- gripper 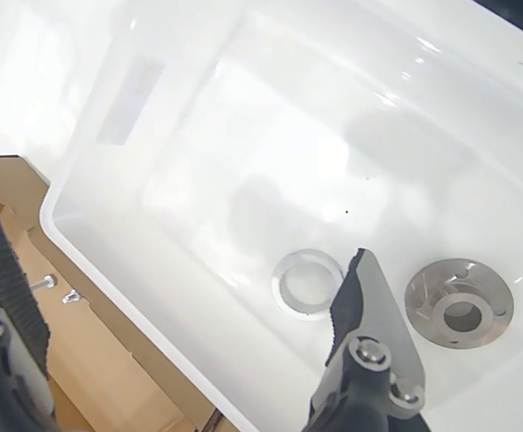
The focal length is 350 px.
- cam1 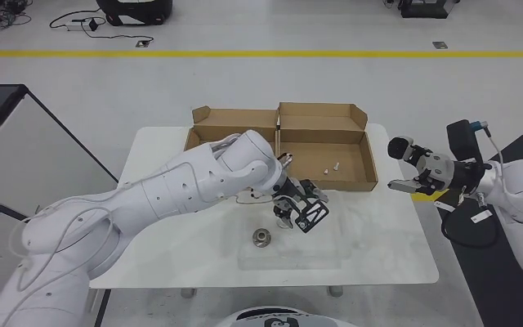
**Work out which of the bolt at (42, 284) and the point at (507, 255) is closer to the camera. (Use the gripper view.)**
point at (507, 255)

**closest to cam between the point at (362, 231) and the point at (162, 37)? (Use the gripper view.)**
point at (162, 37)

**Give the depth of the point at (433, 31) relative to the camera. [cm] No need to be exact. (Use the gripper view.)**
22

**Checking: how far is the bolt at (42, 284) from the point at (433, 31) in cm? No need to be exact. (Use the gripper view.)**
39

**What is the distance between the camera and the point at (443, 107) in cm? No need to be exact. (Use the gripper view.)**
23

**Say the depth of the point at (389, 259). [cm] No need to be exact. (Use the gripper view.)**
25

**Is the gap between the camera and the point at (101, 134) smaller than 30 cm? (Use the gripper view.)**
Yep

